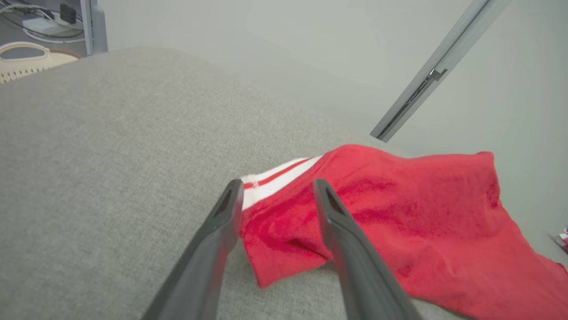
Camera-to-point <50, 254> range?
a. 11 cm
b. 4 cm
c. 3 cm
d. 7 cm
a
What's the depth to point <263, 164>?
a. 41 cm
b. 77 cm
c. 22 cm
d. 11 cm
c
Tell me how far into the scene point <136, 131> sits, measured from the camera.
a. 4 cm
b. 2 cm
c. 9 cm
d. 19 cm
d
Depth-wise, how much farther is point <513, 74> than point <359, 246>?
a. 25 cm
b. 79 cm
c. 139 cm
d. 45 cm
d
